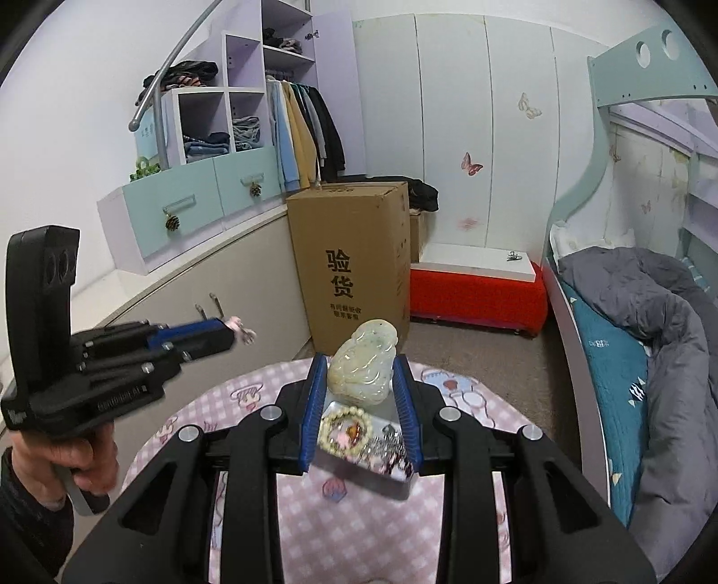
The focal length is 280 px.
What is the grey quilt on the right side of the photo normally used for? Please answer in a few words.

Keeping warm in bed.

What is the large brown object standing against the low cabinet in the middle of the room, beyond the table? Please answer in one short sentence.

It is a tall cardboard box with black Chinese characters printed on it.

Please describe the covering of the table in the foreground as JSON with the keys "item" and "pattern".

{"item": "tablecloth", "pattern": "pink and white checks with cartoon figures"}

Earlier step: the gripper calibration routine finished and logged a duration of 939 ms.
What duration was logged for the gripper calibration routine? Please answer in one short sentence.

The logged duration was 939 ms.

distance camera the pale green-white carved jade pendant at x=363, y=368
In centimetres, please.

12 cm.

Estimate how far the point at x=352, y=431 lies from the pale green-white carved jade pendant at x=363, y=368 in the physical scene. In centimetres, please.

23 cm.

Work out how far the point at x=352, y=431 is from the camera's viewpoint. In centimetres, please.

30 cm.

